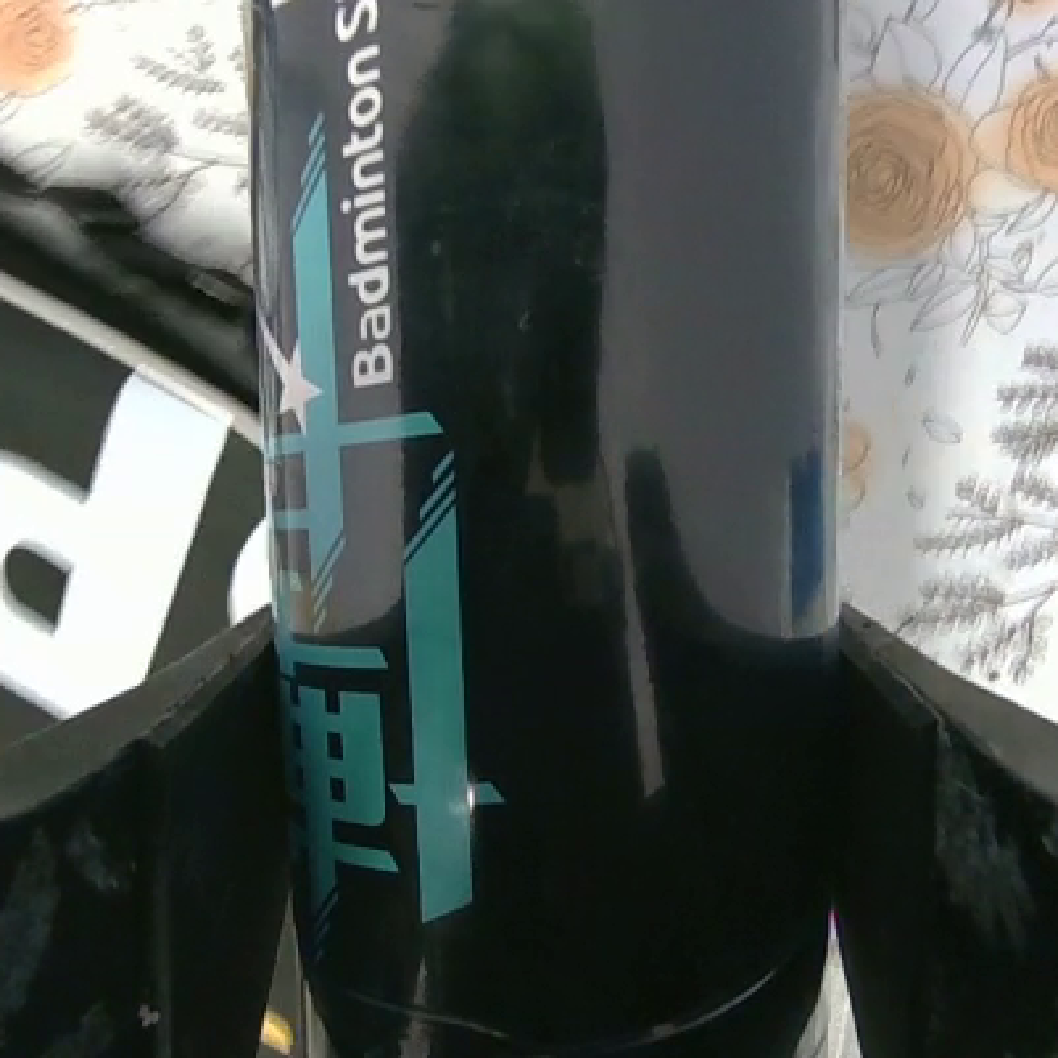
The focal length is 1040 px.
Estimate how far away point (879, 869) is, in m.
0.103
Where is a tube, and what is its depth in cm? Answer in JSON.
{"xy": [544, 59], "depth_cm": 9.2}
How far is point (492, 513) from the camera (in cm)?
9.6
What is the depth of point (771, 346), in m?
0.102
